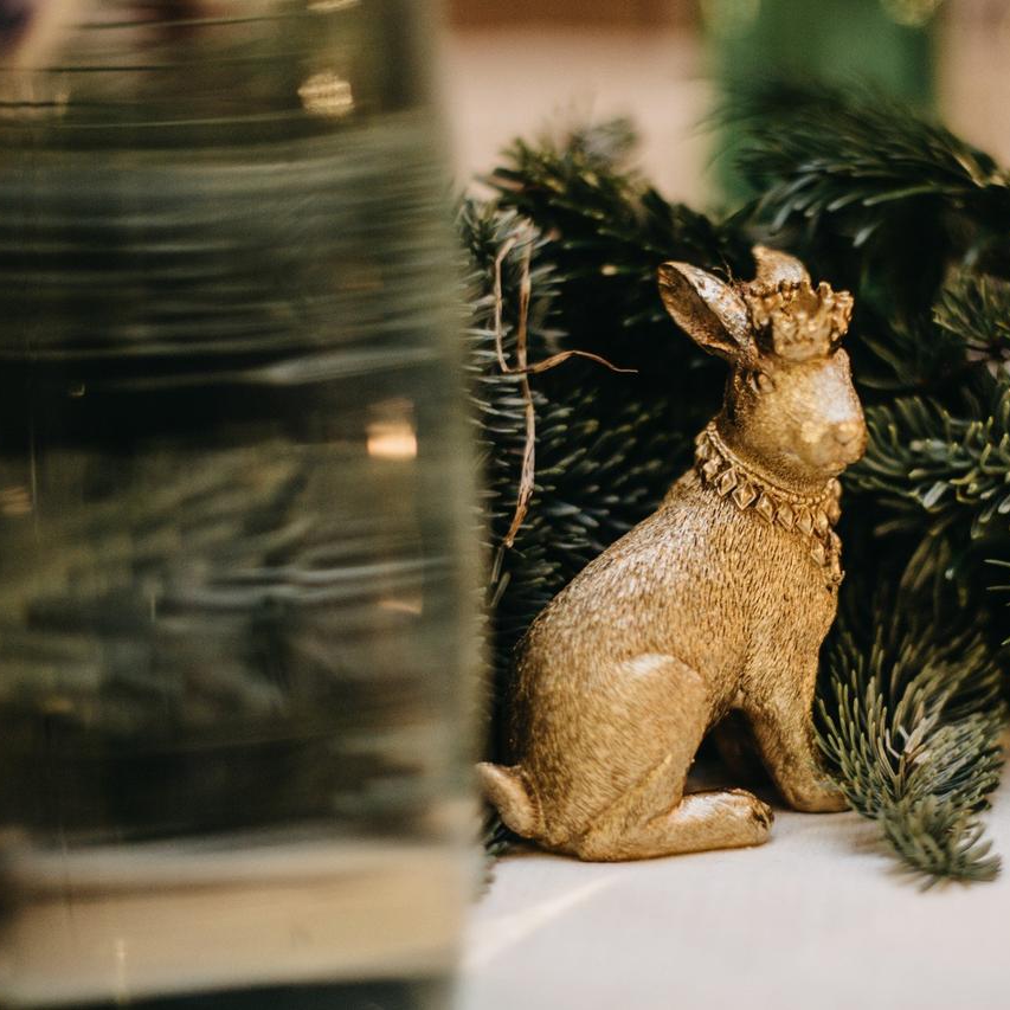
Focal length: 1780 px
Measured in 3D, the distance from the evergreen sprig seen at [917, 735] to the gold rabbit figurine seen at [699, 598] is 2.3 inches.
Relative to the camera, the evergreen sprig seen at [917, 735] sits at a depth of 15.3 inches.
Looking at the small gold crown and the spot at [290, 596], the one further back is the small gold crown.
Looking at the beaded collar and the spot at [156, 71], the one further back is the beaded collar.
